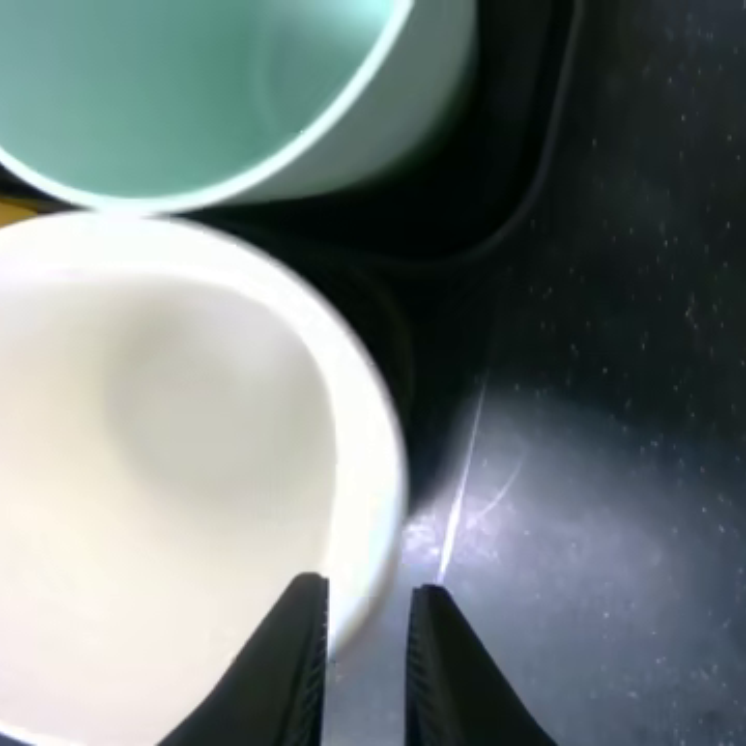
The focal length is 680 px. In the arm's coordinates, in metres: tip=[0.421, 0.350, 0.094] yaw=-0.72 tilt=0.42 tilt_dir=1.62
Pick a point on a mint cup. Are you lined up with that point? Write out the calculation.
Mint cup: pixel (164, 85)
Where the gripper would land: (460, 468)
Offset right in the image ~ -0.053 m
Offset up in the image ~ 0.081 m
Image right, in the arm's axes = (cos(yaw), sin(yaw)) = (cos(-0.72), sin(-0.72)) = (0.752, -0.659)
Image up, in the arm's axes = (-sin(yaw), cos(yaw)) = (0.659, 0.752)
Move = offset right * image right + offset up * image up = -0.053 * (0.752, -0.659) + 0.081 * (0.659, 0.752) = (0.014, 0.096) m
Goal = tip + move = (0.421, 0.350) + (0.014, 0.096) = (0.435, 0.446) m
Length of the move = sqrt(0.014**2 + 0.096**2) = 0.097 m
Lined up (within 0.02 m)? 0.097 >= 0.02, so no
